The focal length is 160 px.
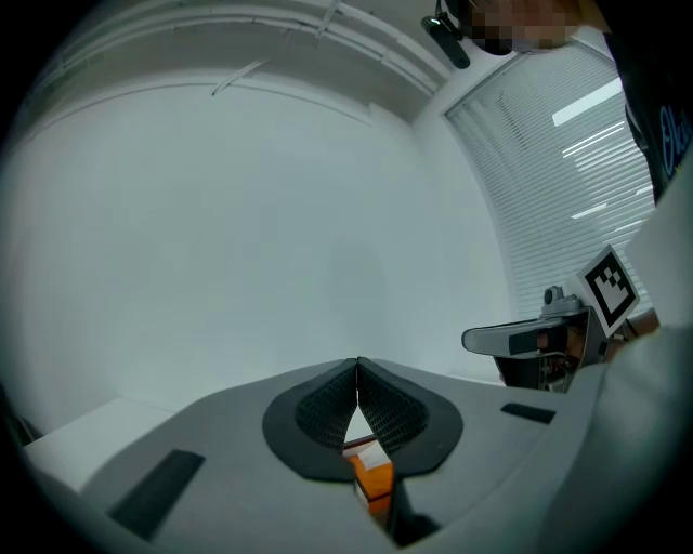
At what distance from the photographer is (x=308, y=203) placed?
0.546 meters

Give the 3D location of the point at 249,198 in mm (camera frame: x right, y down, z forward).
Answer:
(-327, -260, 456)

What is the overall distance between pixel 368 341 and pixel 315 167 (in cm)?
71.2

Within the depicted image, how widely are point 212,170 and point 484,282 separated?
1.298m

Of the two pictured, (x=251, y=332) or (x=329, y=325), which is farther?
(x=329, y=325)

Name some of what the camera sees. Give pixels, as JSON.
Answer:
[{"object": "orange packet", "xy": [374, 476]}]

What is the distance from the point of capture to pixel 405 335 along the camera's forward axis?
610 mm

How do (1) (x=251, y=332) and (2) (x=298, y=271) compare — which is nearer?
(1) (x=251, y=332)

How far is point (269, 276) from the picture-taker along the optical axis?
0.443 m

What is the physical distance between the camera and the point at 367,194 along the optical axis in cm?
68.5

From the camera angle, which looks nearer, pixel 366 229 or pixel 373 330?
pixel 373 330

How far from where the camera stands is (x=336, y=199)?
603 millimetres

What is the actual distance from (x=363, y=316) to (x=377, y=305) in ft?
0.231

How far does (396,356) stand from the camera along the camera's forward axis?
57.2 cm

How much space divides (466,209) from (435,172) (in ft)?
1.367

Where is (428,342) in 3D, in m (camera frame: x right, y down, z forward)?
(0.350, 0.289, 0.659)

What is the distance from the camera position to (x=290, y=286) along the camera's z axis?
1.524 feet

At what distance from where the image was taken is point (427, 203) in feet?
2.934
